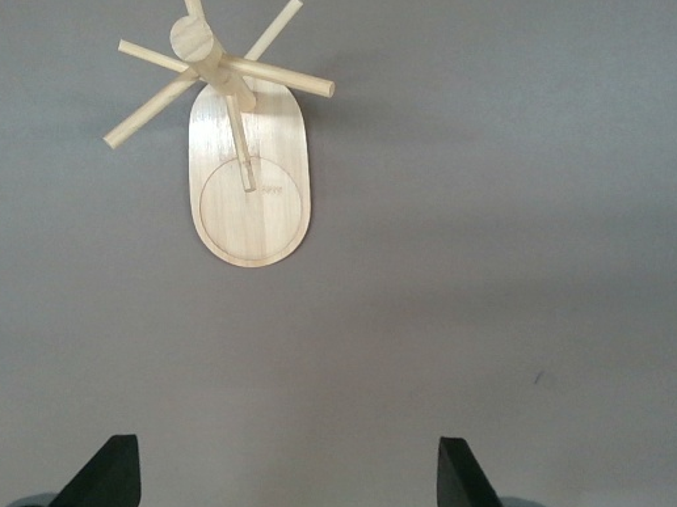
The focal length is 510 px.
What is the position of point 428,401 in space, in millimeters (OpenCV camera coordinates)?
(116, 192, 653)

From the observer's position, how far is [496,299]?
2.090 ft

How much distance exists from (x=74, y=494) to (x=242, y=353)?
519 mm

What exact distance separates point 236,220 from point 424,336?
27.1 centimetres

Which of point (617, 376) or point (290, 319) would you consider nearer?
point (290, 319)

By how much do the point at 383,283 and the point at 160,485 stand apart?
39.4cm

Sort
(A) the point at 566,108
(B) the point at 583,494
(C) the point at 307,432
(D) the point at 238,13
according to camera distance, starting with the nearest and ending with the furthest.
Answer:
(D) the point at 238,13
(A) the point at 566,108
(C) the point at 307,432
(B) the point at 583,494

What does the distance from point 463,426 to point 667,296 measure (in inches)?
12.04

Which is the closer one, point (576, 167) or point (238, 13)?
point (238, 13)

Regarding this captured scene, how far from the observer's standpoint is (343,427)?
0.650 m

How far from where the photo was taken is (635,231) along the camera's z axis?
0.637m

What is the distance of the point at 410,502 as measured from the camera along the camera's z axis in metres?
0.676

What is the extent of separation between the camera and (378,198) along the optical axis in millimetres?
605

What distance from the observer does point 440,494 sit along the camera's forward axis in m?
0.147

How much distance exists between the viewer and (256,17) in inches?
22.18

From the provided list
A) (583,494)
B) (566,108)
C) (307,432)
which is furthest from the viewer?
(583,494)

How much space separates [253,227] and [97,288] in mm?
204

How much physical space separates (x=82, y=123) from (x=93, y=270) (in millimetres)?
169

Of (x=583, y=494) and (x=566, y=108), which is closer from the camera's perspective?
(x=566, y=108)

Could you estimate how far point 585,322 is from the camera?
651 mm

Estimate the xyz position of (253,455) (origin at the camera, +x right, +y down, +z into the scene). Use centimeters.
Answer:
(-11.0, 26.4, 64.7)

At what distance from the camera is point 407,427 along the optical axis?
0.657 metres

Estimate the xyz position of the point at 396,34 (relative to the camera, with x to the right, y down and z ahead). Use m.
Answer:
(0.065, -0.244, 0.578)
